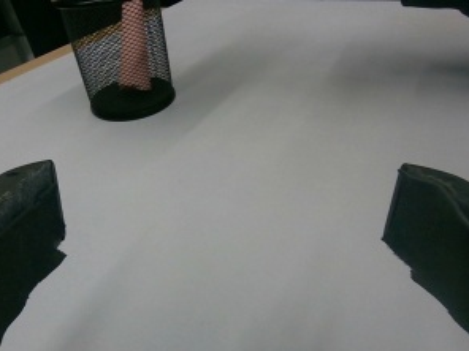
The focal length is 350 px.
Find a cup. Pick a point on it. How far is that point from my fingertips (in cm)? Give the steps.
Where the fingertips would meet: pixel (230, 195), depth ~ 11.2 cm
Cup: pixel (119, 60), depth ~ 28.6 cm
Forward = object depth - fingertip depth = 28.6 - 11.2 = 17.4 cm
Right of the fingertips ~ -7.7 cm
Down from the fingertips ~ -11.0 cm
Total distance = sqrt(forward**2 + right**2 + down**2) = sqrt(17.4**2 + (-7.7)**2 + (-11.0)**2) = 22.0 cm
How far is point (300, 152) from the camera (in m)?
0.248
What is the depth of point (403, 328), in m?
0.143
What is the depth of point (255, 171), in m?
0.237
